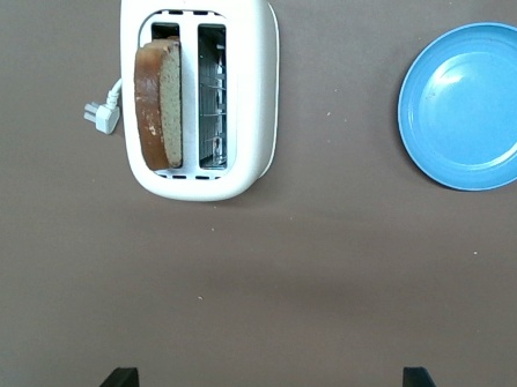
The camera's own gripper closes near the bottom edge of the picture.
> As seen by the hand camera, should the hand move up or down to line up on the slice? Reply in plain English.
In the wrist camera image, pointing straight at the slice requires the gripper to move up.
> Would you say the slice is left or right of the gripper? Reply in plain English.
Compared with the jaws, the slice is off to the left.
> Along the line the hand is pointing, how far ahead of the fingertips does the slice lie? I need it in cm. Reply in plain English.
For the fingertips to be even with the slice, the arm must advance 18.3cm.
